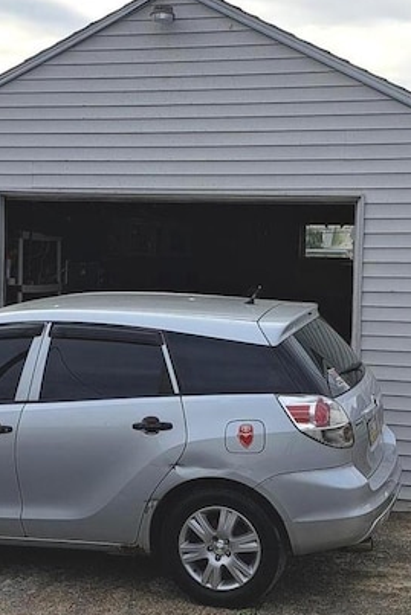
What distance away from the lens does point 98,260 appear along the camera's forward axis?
50.7ft

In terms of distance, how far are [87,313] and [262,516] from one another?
151 cm

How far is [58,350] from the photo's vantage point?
22.1 feet

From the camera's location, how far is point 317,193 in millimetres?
9142

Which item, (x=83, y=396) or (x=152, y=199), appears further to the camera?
(x=152, y=199)

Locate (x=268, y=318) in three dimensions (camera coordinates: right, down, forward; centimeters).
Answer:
(35, 5, 669)

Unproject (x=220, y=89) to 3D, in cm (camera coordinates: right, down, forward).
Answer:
(13, -177, 930)

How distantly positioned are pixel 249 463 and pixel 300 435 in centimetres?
30

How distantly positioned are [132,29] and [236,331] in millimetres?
3881

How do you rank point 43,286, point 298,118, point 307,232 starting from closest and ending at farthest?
point 298,118, point 43,286, point 307,232

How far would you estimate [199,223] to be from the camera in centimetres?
1805

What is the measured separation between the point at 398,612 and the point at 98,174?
4.47 m

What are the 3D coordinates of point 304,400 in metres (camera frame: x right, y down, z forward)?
(0.52, 0.48, 6.28)

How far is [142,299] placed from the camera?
7.26 metres

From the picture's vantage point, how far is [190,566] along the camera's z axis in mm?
6487

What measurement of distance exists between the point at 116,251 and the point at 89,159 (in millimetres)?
6535

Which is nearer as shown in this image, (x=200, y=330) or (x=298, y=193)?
(x=200, y=330)

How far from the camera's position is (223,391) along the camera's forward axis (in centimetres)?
643

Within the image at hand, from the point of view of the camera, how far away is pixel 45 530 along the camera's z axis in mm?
6631

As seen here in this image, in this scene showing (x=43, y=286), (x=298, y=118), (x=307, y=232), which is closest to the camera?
(x=298, y=118)

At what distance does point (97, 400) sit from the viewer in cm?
656

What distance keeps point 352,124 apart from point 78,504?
3981mm

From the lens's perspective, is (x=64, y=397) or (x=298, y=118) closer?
(x=64, y=397)
